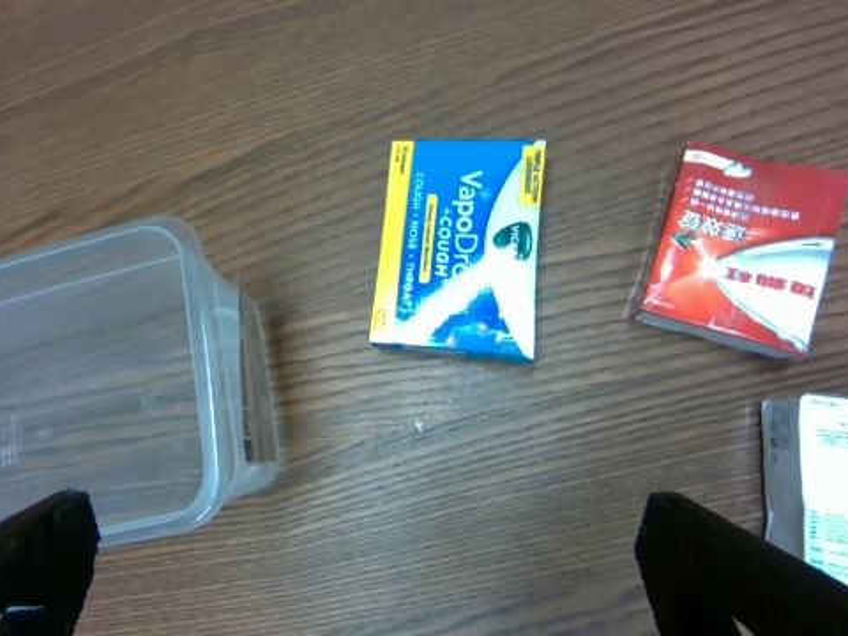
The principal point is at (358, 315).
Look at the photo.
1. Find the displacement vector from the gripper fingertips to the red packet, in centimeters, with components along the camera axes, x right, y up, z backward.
(17.6, 6.6, -16.3)
